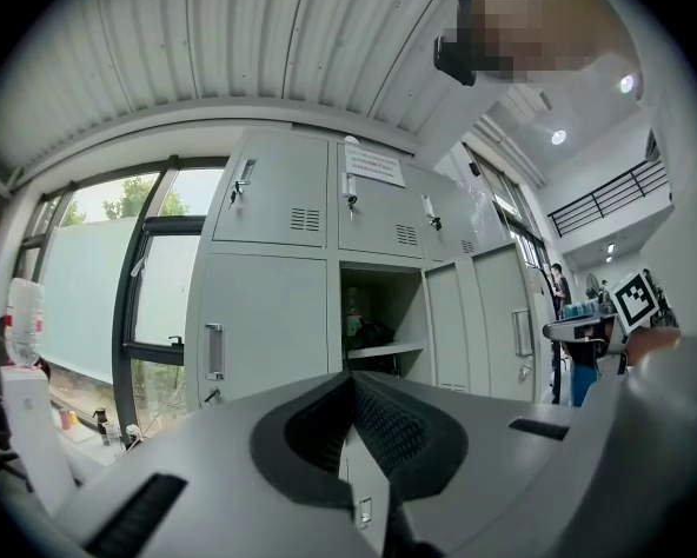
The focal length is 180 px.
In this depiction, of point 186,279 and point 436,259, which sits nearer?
point 436,259

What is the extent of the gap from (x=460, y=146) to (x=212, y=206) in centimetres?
341.0

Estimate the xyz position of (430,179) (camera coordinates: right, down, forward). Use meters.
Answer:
(0.334, -0.411, 0.643)

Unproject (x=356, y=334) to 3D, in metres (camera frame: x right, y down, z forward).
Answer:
(0.021, 0.151, 0.463)

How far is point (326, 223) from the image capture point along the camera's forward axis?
42.1 cm

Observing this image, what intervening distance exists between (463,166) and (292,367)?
2.819m

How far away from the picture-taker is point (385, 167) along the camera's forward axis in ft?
1.841

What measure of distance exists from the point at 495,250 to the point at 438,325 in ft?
0.752

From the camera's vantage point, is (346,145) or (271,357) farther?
(346,145)

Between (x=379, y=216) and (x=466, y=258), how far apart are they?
254 millimetres

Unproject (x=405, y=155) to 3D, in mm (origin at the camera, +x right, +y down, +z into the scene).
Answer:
(526, -1145, 1431)

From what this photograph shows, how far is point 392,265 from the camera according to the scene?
45.1cm

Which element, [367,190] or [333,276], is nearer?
[333,276]

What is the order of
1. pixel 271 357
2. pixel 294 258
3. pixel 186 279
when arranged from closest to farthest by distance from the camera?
pixel 271 357 < pixel 294 258 < pixel 186 279

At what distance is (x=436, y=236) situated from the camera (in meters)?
0.542

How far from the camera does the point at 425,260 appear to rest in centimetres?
49.2

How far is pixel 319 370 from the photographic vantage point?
1.054 feet

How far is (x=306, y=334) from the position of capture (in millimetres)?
333

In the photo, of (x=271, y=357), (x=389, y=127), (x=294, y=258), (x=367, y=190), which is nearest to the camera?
(x=271, y=357)

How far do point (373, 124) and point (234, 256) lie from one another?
5.334 ft

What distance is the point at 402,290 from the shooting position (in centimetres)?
53.7

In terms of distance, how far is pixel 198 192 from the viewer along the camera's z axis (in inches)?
39.57

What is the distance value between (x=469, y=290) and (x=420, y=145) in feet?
5.416
